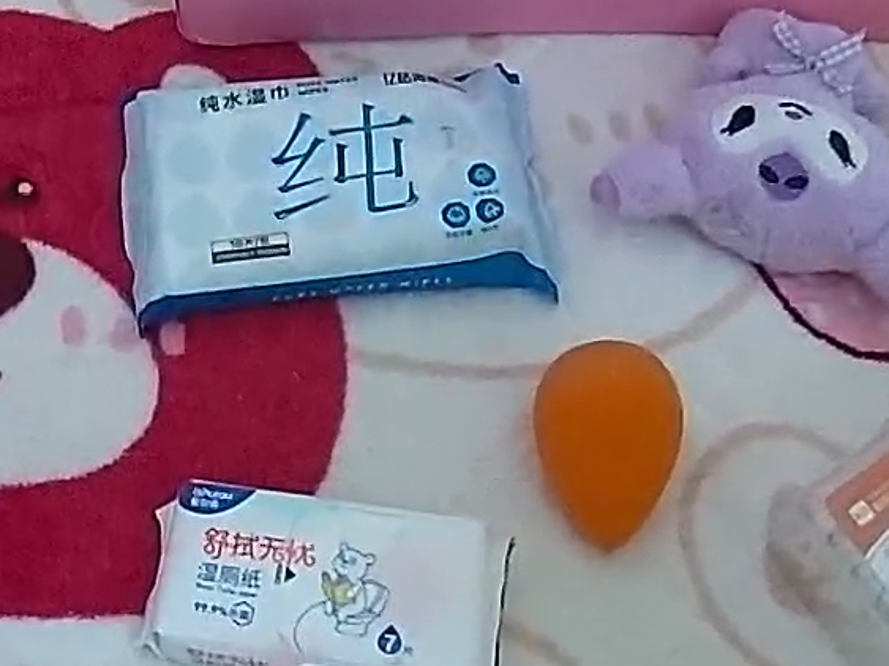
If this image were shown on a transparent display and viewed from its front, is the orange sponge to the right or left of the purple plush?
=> left
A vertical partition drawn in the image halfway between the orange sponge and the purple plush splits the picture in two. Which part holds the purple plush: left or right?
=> right
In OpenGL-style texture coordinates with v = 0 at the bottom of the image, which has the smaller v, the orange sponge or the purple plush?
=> the orange sponge
